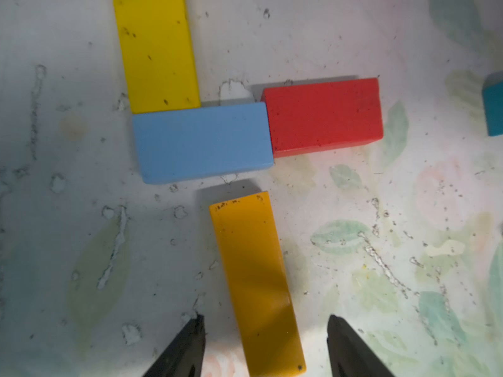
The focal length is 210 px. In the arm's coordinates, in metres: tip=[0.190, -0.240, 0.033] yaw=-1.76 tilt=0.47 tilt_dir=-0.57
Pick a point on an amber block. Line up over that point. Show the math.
Amber block: pixel (255, 277)
Where the gripper would land: (267, 315)
Error right in the image ≈ -0.005 m
Error up in the image ≈ 0.016 m
Image right, in the arm's axes = (cos(yaw), sin(yaw)) = (cos(-1.76), sin(-1.76)) = (-0.188, -0.982)
Image up, in the arm's axes = (-sin(yaw), cos(yaw)) = (0.982, -0.188)
Move = error right × image right + error up × image up = -0.005 × (-0.188, -0.982) + 0.016 × (0.982, -0.188) = (0.017, 0.002) m
Target = tip + move = (0.190, -0.240) + (0.017, 0.002) = (0.207, -0.238) m
Length of the move = √(0.017² + 0.002²) = 0.017 m
Already lined up (within 0.02 m)? 0.017 < 0.02, so yes
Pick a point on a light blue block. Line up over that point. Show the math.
Light blue block: pixel (202, 142)
Where the gripper would land: (267, 315)
Error right in the image ≈ -0.028 m
Error up in the image ≈ 0.073 m
Image right, in the arm's axes = (cos(yaw), sin(yaw)) = (cos(-1.76), sin(-1.76)) = (-0.188, -0.982)
Image up, in the arm's axes = (-sin(yaw), cos(yaw)) = (0.982, -0.188)
Move = error right × image right + error up × image up = -0.028 × (-0.188, -0.982) + 0.073 × (0.982, -0.188) = (0.077, 0.014) m
Target = tip + move = (0.190, -0.240) + (0.077, 0.014) = (0.267, -0.226) m
Length of the move = √(0.077² + 0.014²) = 0.078 m
Already lined up (within 0.02 m)? 0.078 ≥ 0.02, so no
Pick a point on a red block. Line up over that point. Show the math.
Red block: pixel (324, 116)
Where the gripper would land: (267, 315)
Error right in the image ≈ 0.029 m
Error up in the image ≈ 0.086 m
Image right, in the arm's axes = (cos(yaw), sin(yaw)) = (cos(-1.76), sin(-1.76)) = (-0.188, -0.982)
Image up, in the arm's axes = (-sin(yaw), cos(yaw)) = (0.982, -0.188)
Move = error right × image right + error up × image up = 0.029 × (-0.188, -0.982) + 0.086 × (0.982, -0.188) = (0.079, -0.045) m
Target = tip + move = (0.190, -0.240) + (0.079, -0.045) = (0.269, -0.285) m
Length of the move = √(0.079² + (-0.045)²) = 0.091 m
Already lined up (within 0.02 m)? 0.091 ≥ 0.02, so no
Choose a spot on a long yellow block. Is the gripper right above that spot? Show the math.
Long yellow block: pixel (157, 55)
Where the gripper would land: (267, 315)
Error right in the image ≈ -0.046 m
Error up in the image ≈ 0.107 m
Image right, in the arm's axes = (cos(yaw), sin(yaw)) = (cos(-1.76), sin(-1.76)) = (-0.188, -0.982)
Image up, in the arm's axes = (-sin(yaw), cos(yaw)) = (0.982, -0.188)
Move = error right × image right + error up × image up = -0.046 × (-0.188, -0.982) + 0.107 × (0.982, -0.188) = (0.114, 0.025) m
Target = tip + move = (0.190, -0.240) + (0.114, 0.025) = (0.304, -0.215) m
Length of the move = √(0.114² + 0.025²) = 0.117 m
Lined up (within 0.02 m)? 0.117 ≥ 0.02, so no
